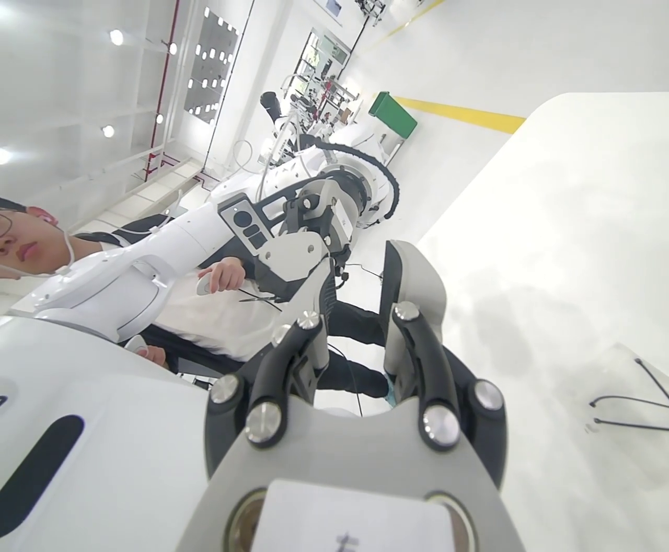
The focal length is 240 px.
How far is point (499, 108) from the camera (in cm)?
159.0
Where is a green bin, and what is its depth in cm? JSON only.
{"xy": [387, 110], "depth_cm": 244.4}
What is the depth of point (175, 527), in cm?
20.2
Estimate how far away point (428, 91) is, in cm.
265.2
